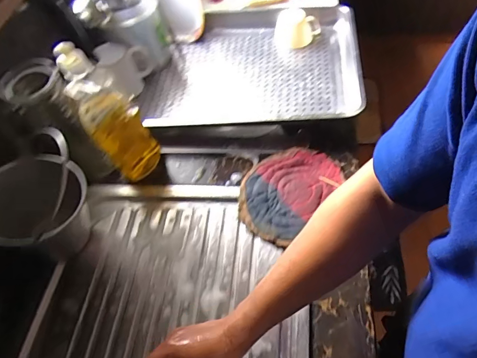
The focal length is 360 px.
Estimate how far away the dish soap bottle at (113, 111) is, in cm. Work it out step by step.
Edges: (56, 45), (150, 173)
Physical span ≈ 25.8 cm
Apparent span = √((150 − 56)² + (173 − 45)²) = 159 px
Depth = focal length × physical span ÷ apparent span = 360 × 25.8 ÷ 159 = 58.4 cm
